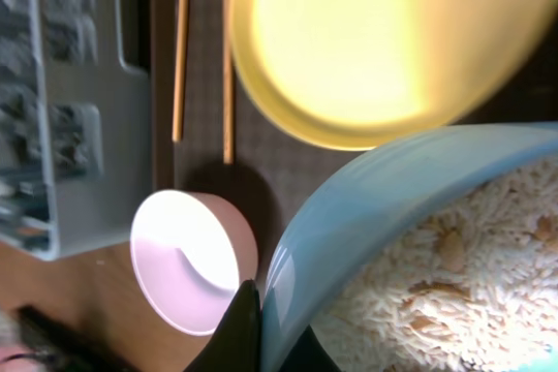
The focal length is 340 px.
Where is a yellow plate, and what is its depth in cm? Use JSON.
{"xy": [365, 70], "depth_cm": 21.6}
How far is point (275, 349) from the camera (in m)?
0.06
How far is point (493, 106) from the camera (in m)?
0.18
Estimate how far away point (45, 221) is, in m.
0.36
